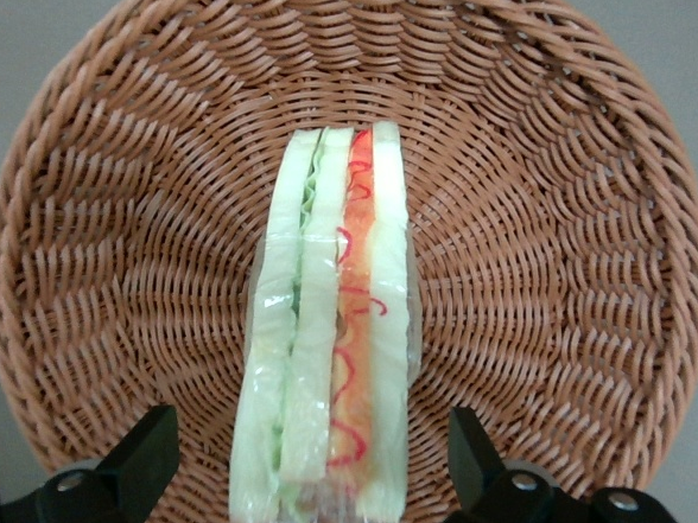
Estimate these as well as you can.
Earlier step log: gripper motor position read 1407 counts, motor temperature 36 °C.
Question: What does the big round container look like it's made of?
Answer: Woven wicker

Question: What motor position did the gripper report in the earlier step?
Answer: The gripper motor position was 1407 counts.

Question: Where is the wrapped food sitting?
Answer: The wrapped sandwich is inside the round basket.

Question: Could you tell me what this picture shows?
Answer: A sandwich in clear wrapping lies in a round brown wicker basket, with two black gripper fingers at the bottom of the view.

Question: the basket @ (x=562, y=214) further than 50 centimetres from cam
Answer yes or no.
Answer: no

